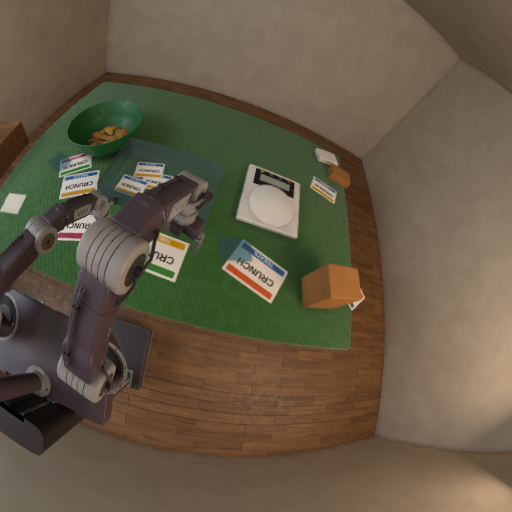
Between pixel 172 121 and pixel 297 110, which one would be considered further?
pixel 297 110

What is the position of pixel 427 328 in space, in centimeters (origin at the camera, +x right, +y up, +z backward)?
(182.1, -77.0, -175.4)

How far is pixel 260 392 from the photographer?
5.227 feet

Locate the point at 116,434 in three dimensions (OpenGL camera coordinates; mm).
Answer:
(-1067, -1365, -1044)

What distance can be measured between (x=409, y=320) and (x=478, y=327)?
880 millimetres

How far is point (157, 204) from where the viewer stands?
30.4 cm

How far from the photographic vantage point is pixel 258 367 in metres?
1.675

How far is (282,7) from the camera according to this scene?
60.50 inches

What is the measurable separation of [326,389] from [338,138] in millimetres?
3905

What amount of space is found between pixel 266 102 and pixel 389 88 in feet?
6.768

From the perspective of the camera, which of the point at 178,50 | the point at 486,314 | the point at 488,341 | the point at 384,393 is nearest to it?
the point at 488,341

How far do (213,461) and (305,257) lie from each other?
169.0cm

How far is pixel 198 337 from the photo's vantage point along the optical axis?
5.264 ft

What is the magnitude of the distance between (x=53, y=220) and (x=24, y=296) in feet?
0.793

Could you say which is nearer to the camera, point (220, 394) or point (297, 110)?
point (220, 394)

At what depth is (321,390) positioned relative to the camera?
1.771 m

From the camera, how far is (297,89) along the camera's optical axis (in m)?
2.747

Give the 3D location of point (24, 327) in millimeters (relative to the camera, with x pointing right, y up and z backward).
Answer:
(-642, -198, -342)

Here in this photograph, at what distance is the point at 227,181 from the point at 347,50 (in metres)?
2.913

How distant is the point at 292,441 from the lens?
148.2 centimetres

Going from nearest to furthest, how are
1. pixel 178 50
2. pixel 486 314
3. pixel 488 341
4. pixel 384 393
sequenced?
pixel 488 341 < pixel 486 314 < pixel 384 393 < pixel 178 50

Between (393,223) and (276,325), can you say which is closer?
(276,325)

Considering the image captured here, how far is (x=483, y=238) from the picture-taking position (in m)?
1.325
